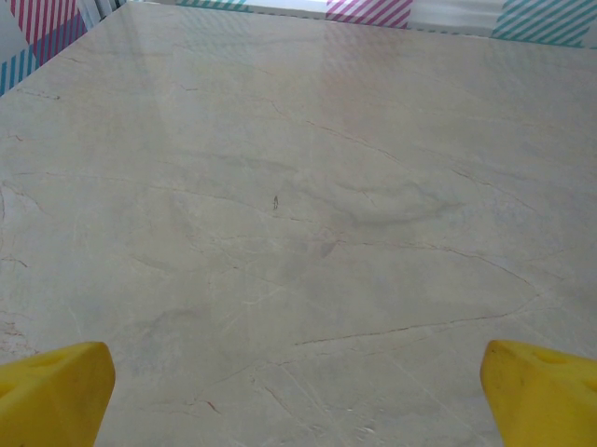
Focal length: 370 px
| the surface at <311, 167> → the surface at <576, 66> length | 0.280 metres |
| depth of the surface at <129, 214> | 0.198 metres |
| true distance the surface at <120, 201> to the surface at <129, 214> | 0.012 metres |
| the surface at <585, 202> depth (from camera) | 0.213 metres |
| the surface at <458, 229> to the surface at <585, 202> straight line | 0.086 metres |
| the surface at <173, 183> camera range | 0.214 metres |
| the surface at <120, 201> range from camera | 0.204 metres |
